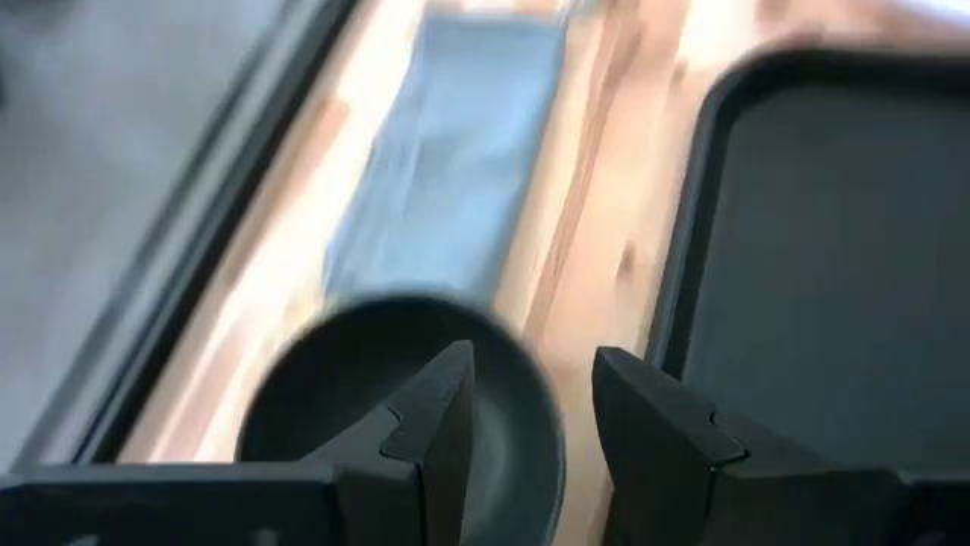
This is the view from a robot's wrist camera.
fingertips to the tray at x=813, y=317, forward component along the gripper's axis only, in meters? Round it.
Estimated 0.17m.
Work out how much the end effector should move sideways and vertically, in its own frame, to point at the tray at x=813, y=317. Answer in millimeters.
You'd move 182mm to the right and 66mm down.
